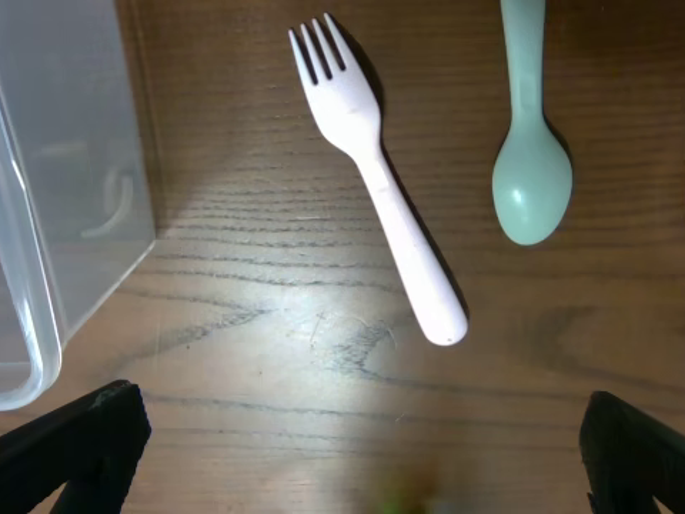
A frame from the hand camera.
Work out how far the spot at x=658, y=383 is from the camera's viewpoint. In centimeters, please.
23.6 cm, roughly.

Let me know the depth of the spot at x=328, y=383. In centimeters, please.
That's 24.9 cm.

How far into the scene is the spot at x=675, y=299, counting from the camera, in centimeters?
Its depth is about 21.8 cm.

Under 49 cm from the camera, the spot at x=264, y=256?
yes

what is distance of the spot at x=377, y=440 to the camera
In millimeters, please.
Looks like 262 mm.

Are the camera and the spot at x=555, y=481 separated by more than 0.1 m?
yes

